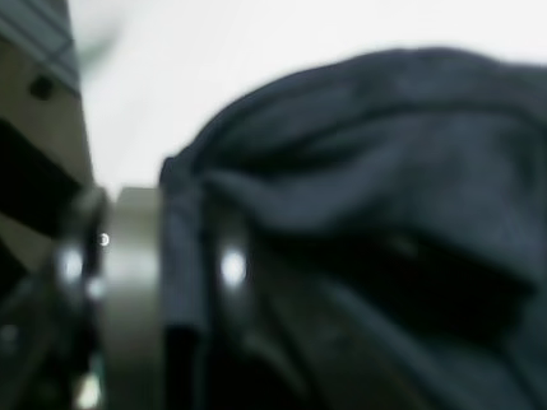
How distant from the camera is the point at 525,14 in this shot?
219 mm

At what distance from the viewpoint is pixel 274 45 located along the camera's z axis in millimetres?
265

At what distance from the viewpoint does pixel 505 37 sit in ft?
0.718

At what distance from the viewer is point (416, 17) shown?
23.8 centimetres

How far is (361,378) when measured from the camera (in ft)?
0.253
